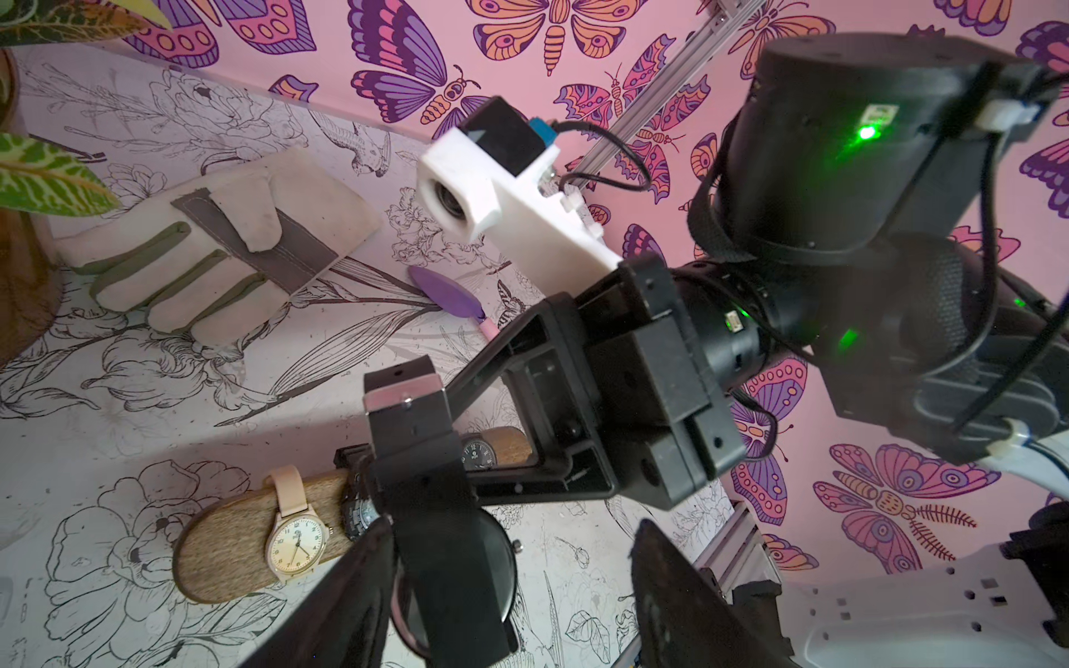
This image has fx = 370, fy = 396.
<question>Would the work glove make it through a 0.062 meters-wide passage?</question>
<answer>no</answer>
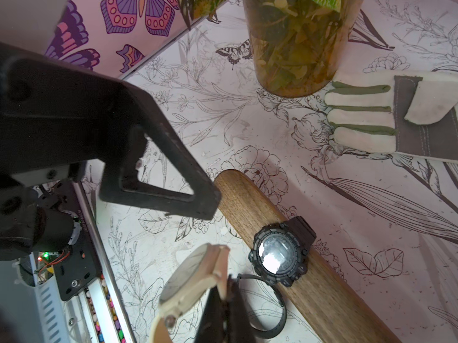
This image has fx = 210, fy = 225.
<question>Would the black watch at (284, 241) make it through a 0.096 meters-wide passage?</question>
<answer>yes</answer>
